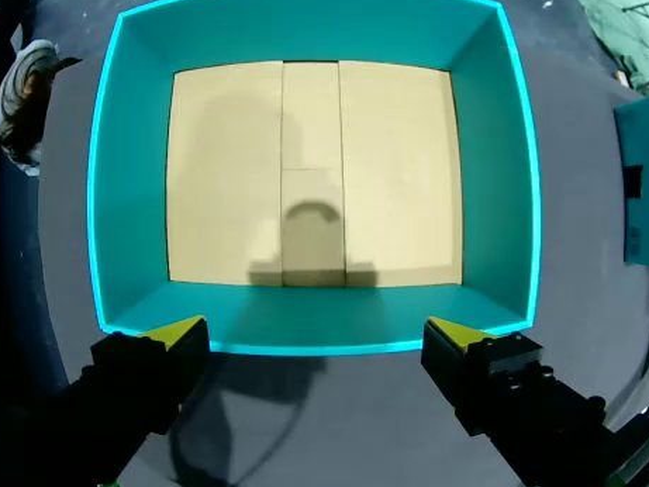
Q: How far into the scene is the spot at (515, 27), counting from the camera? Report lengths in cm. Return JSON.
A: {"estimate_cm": 30.1}
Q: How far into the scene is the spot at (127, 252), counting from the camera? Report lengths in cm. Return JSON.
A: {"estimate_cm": 24.3}
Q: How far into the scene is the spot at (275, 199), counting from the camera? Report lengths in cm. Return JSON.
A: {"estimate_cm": 32.1}
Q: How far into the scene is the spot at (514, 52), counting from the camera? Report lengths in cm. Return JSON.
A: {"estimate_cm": 18.1}
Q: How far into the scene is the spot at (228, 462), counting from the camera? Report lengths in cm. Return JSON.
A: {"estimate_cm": 36.7}
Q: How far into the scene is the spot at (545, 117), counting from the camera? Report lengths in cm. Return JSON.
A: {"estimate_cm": 31.9}
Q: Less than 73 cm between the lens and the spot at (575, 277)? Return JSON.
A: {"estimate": true}
